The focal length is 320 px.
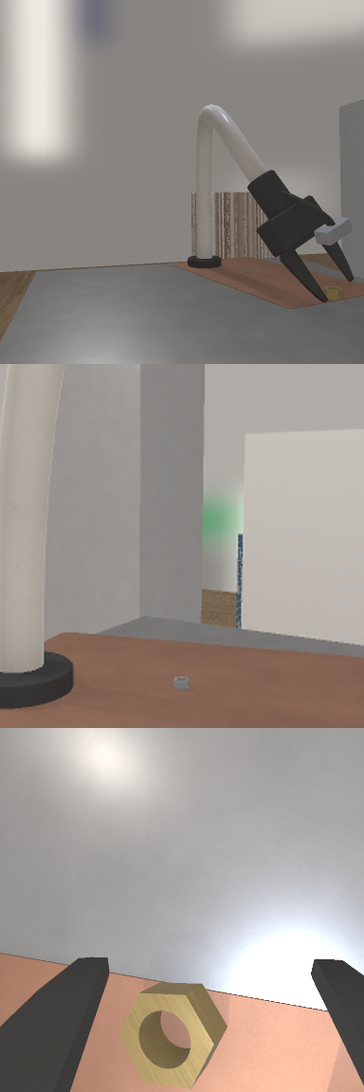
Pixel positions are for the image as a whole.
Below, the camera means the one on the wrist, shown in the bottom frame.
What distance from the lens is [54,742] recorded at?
0.508ft

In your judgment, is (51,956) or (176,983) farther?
(51,956)

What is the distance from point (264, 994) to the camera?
0.385ft

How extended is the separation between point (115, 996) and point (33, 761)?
119 millimetres

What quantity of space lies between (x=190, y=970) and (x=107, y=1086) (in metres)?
0.067

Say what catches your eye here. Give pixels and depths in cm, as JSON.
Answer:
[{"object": "nut", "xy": [156, 1044], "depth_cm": 12.5}]

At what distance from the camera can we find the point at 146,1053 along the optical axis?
0.118 m

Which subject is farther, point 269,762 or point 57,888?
point 57,888

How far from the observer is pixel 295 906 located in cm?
11.2

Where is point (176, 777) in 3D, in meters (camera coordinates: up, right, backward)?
(0.053, -0.002, -0.130)

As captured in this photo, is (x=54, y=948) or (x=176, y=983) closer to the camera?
(x=176, y=983)

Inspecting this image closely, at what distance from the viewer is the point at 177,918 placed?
0.131 m

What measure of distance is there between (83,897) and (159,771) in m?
0.064

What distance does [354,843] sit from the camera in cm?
10.4

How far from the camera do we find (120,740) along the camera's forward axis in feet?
0.460

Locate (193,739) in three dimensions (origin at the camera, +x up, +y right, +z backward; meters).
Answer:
(0.067, 0.005, -0.127)

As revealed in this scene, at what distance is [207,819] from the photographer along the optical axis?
125 mm
